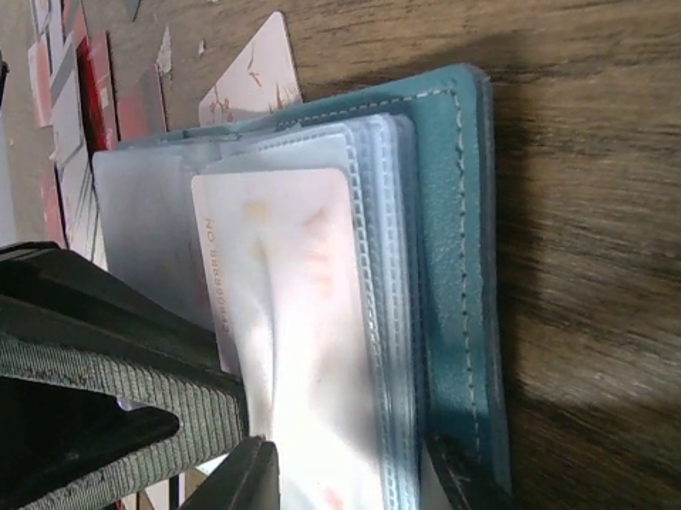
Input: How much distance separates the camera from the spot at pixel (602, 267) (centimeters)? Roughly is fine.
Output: Approx. 7 centimeters.
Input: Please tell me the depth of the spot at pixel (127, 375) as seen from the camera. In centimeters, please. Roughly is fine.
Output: Approx. 12 centimeters.
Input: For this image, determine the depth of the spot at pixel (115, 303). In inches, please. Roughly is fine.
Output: Approx. 6 inches.
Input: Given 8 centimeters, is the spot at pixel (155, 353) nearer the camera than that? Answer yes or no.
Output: No.
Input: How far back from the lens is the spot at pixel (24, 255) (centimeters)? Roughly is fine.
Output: Approx. 15 centimeters.
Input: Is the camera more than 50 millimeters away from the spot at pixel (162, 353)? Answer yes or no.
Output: Yes.
